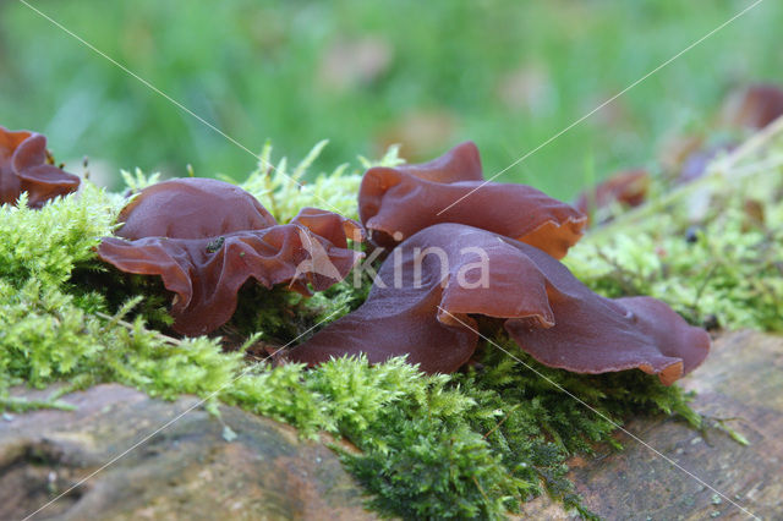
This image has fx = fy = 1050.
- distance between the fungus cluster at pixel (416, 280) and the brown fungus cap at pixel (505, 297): 1 inch
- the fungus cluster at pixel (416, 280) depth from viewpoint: 7 inches
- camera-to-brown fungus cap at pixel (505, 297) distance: 6 inches
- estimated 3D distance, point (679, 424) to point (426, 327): 2 inches
